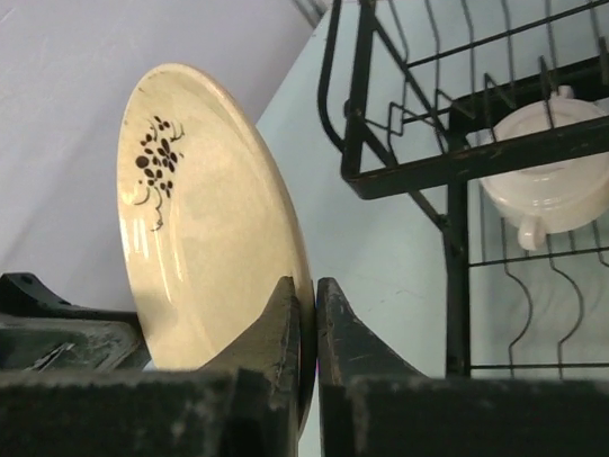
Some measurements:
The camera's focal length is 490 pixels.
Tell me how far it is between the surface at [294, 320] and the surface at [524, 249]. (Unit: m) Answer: 0.347
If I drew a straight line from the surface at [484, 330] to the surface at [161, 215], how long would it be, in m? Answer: 0.288
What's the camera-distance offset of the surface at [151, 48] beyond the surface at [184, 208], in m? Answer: 0.462
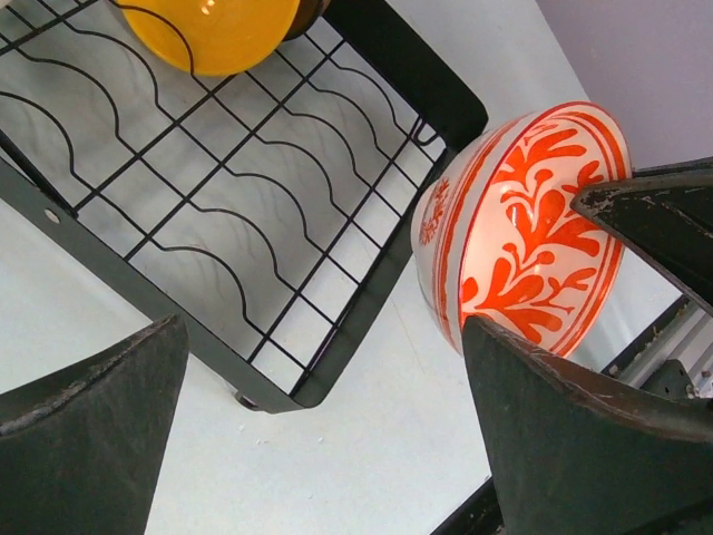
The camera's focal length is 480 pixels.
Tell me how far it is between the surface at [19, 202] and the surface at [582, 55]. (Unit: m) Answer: 0.716
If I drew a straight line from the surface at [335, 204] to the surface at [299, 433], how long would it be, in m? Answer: 0.156
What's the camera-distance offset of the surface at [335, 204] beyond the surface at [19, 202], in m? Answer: 0.120
